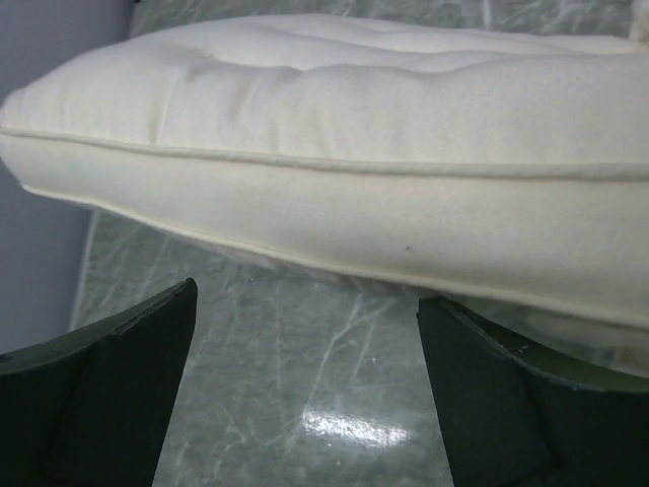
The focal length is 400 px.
<question>Tell me which of the surface at (x=282, y=367) and the surface at (x=234, y=208) sits nearer to the lens.</question>
<answer>The surface at (x=234, y=208)</answer>
<question>What's the camera depth reading for the surface at (x=110, y=468)? (in inches)</question>
<answer>3.6 inches</answer>
<question>Need the closer of the surface at (x=96, y=103) and the surface at (x=414, y=373) to the camera.</question>
<answer>The surface at (x=96, y=103)</answer>
<question>Is the surface at (x=49, y=191) nearer the camera than the surface at (x=46, y=437), or is it the reverse?</question>
<answer>The surface at (x=46, y=437)</answer>
<question>How long would a straight line from the surface at (x=414, y=373) to the surface at (x=282, y=367) be? (in inches)</question>
<answer>4.7 inches</answer>
